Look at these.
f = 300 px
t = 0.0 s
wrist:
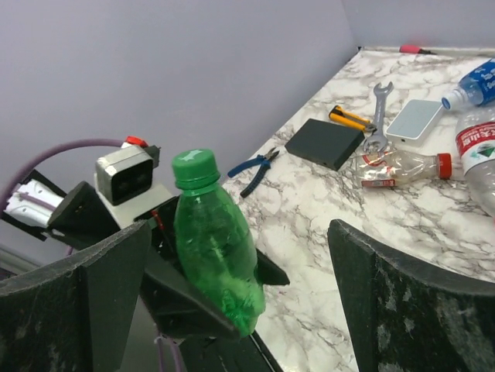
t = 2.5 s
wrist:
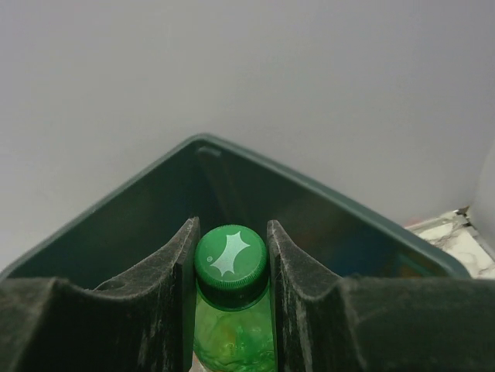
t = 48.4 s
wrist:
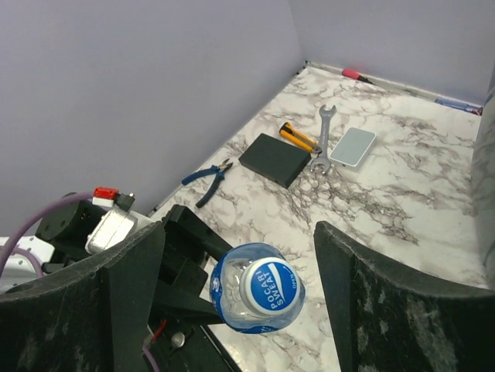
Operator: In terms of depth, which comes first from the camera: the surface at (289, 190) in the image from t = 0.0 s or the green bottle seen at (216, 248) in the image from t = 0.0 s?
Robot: The green bottle seen at (216, 248) in the image from t = 0.0 s
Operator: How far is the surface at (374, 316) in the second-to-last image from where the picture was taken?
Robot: Approximately 1.3in
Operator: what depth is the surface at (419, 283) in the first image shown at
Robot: Approximately 2.8in
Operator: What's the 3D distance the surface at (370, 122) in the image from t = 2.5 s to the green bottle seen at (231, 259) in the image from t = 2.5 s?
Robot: Approximately 15.0in
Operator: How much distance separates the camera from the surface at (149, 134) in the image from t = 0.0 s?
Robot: Approximately 28.2in
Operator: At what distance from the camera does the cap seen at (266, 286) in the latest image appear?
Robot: Approximately 6.1in
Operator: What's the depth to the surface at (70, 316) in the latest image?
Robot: Approximately 2.8in
